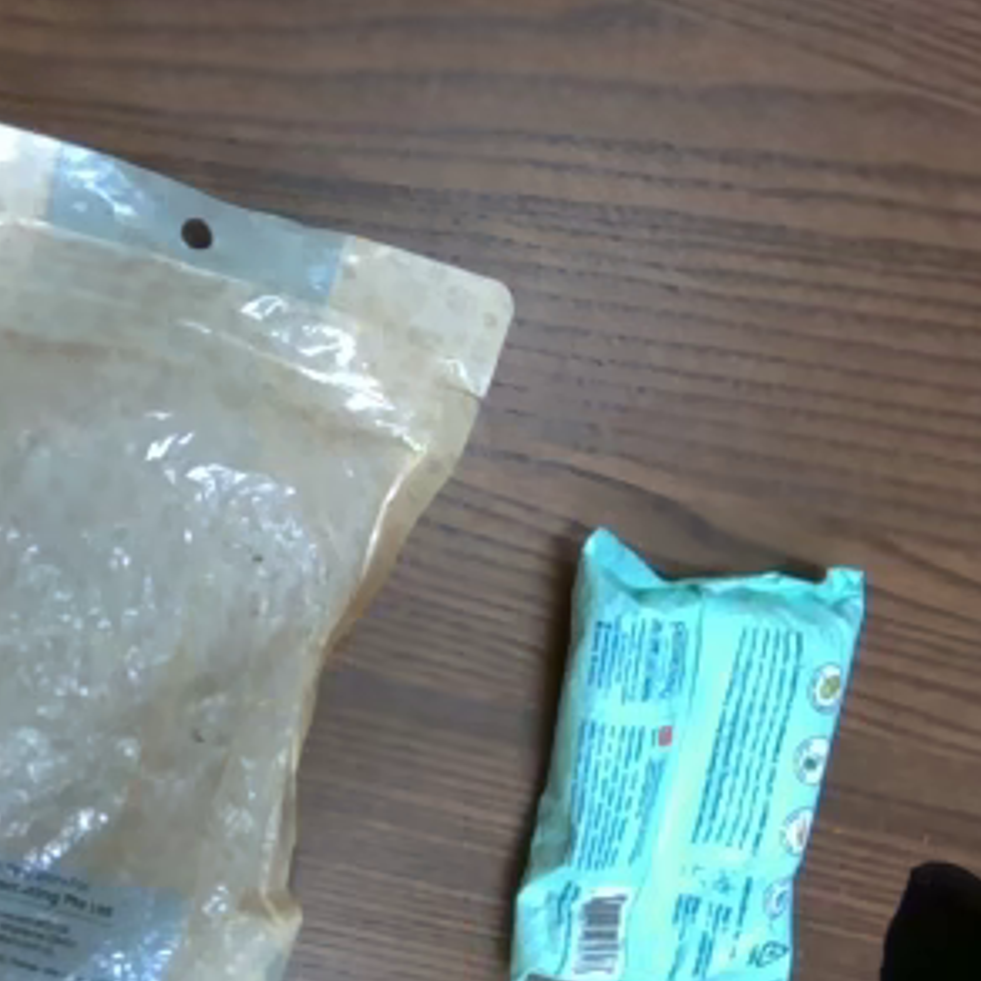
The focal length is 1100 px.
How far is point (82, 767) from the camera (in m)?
0.250
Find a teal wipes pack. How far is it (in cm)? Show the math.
Position in the image: (710, 656)
Endpoints: (553, 761), (811, 810)
Apparent size = sqrt((811 - 553)^2 + (810 - 761)^2) = 263 px
Real size: about 7.0 cm
Distance = focal length * real size / apparent size = 1100 * 7.0 / 263 = 29.3 cm
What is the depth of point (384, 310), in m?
0.261
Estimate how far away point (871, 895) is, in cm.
31.8
